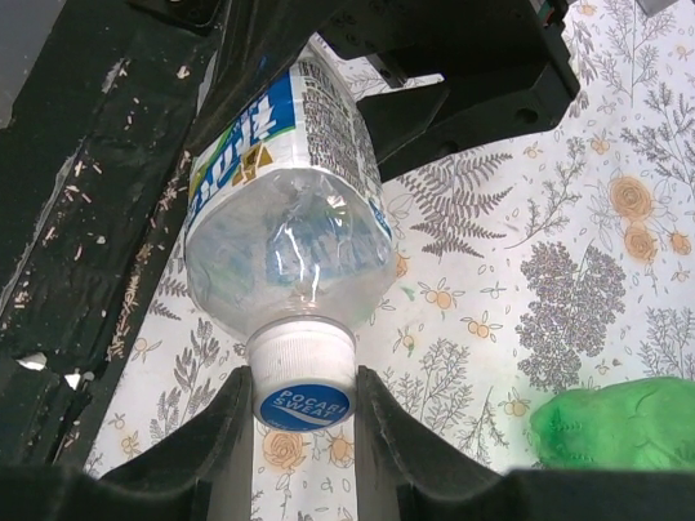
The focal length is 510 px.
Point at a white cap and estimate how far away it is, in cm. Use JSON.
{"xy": [301, 357], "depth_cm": 13.2}
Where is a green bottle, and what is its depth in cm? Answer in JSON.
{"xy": [650, 424], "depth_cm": 25.6}
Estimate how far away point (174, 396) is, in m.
0.329
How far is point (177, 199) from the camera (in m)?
0.371
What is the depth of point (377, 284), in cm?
16.4
